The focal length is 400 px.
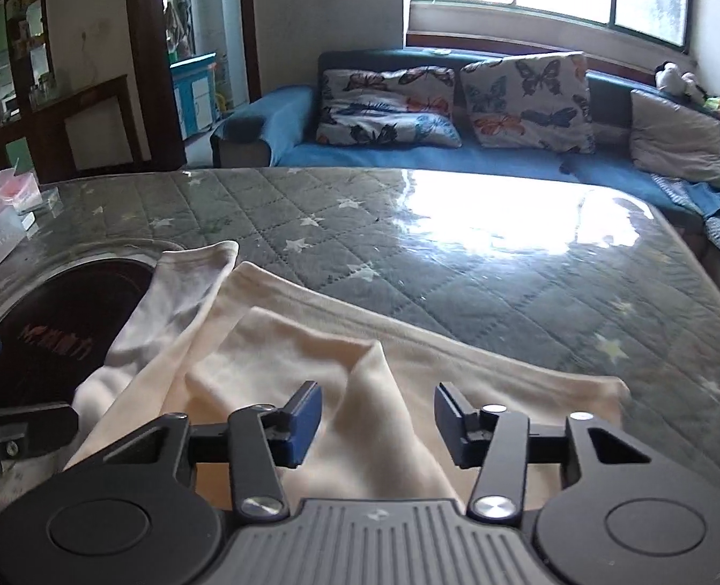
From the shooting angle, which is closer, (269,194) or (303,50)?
(269,194)

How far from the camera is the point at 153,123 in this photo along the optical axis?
2.150m

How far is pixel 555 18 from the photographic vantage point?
5.900 feet

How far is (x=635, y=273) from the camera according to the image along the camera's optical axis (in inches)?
11.48

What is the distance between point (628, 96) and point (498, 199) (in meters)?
1.748

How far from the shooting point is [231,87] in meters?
3.644

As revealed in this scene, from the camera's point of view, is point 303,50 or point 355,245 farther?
point 303,50

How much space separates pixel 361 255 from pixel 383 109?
4.709 ft

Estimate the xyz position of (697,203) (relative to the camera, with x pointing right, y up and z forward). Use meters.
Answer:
(1.337, 0.362, 1.130)

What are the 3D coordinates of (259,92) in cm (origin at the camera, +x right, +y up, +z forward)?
(-55.3, 107.7, 191.4)

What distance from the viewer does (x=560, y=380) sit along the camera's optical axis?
0.655 ft

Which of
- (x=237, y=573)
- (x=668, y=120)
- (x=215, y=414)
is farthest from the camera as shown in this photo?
(x=668, y=120)

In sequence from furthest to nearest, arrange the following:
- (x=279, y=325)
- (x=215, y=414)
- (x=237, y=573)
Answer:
(x=279, y=325) → (x=215, y=414) → (x=237, y=573)

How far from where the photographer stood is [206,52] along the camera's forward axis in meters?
3.357

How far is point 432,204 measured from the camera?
1.293 ft

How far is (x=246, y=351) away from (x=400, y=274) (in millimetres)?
133

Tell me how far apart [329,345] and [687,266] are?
355 mm

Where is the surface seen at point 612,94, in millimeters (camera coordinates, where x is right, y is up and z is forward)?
(1189, 952, 1444)

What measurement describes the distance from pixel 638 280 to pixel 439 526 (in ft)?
1.078

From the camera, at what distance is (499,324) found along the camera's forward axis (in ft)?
0.838

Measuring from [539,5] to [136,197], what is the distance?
2.619 meters

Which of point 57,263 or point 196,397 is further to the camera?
point 57,263

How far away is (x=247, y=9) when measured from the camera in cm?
162.1
